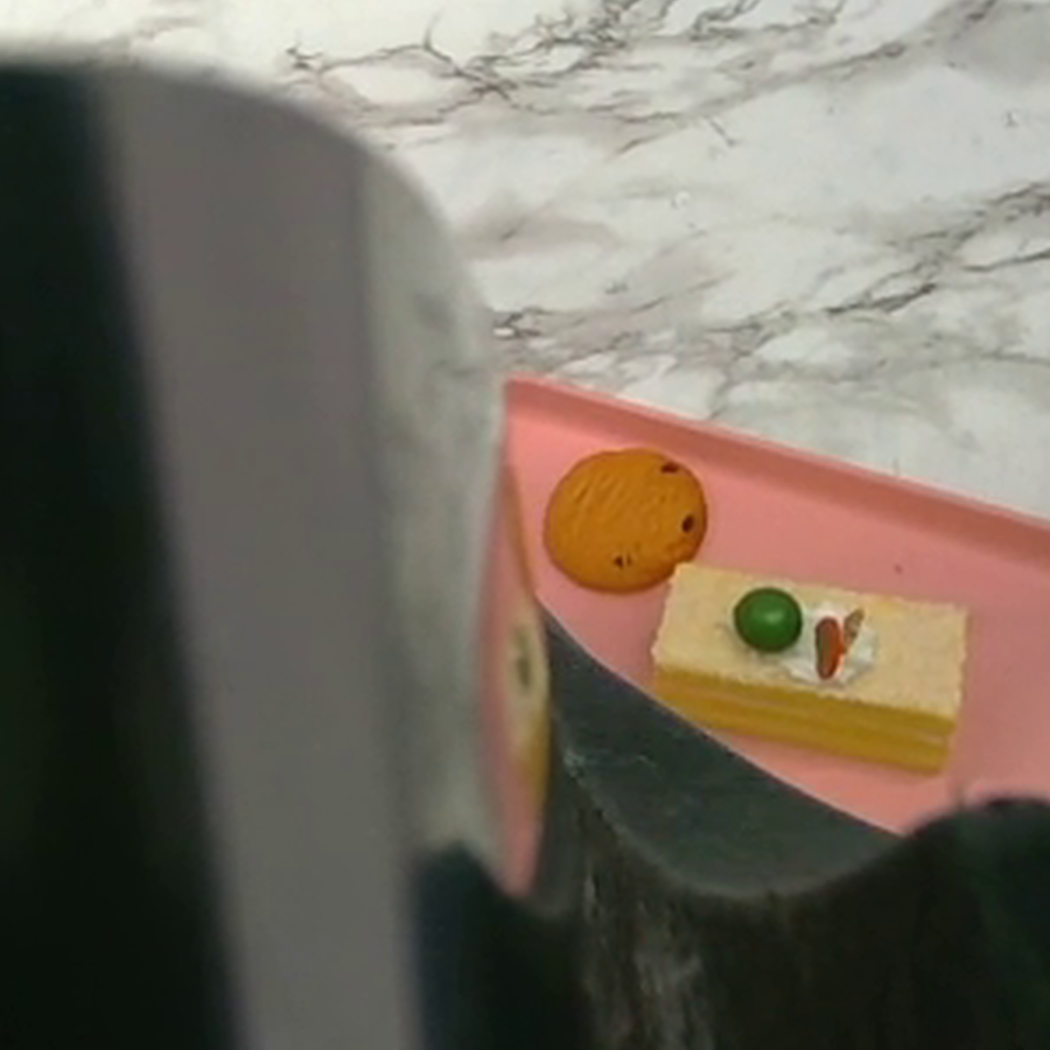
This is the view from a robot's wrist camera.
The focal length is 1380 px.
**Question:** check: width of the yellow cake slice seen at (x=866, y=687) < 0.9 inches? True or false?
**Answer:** False

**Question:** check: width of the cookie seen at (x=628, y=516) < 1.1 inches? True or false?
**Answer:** False

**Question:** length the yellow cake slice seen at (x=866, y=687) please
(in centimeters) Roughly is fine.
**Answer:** 6 centimeters end to end.

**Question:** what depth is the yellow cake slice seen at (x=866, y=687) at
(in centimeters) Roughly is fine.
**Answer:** About 29 centimeters.

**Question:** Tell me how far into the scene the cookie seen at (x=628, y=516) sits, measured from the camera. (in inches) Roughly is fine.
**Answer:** Its depth is about 14 inches.

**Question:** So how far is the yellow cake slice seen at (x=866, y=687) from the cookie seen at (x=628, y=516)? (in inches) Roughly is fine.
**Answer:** 3 inches or so.

